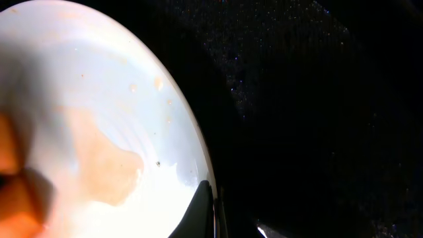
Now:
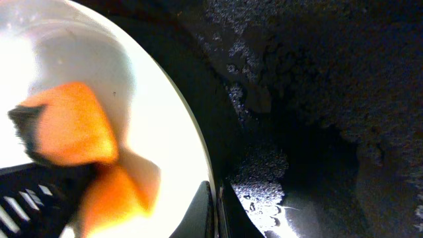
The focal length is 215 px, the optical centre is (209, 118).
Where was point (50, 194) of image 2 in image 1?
moved
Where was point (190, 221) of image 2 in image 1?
on the gripper
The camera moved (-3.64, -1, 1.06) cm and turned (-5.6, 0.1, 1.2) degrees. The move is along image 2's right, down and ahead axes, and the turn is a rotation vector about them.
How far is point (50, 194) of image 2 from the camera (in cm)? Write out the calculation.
In image 1: it moved, so can't triangulate
Estimated depth ≈ 9.6 cm
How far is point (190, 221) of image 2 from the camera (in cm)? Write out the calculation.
In image 1: it moves with the camera, so can't triangulate
Estimated depth ≈ 6.1 cm
